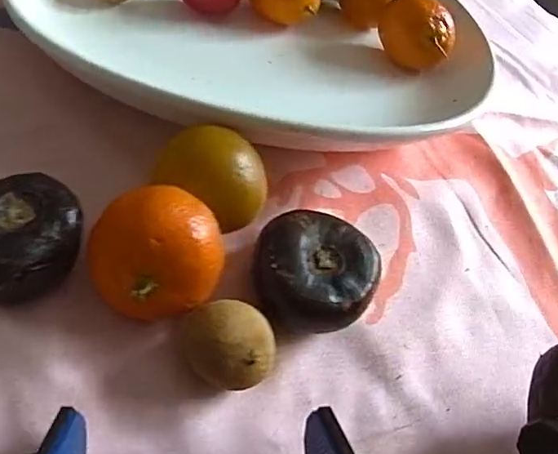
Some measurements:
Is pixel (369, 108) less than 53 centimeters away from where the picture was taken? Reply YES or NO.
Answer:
YES
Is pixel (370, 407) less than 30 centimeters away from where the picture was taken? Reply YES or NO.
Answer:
YES
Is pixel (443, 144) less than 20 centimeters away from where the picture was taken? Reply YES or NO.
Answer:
NO
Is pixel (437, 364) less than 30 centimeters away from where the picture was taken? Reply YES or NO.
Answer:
YES
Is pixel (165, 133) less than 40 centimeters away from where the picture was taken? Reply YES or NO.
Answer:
YES
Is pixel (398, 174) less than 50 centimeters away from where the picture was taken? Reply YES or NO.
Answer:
YES
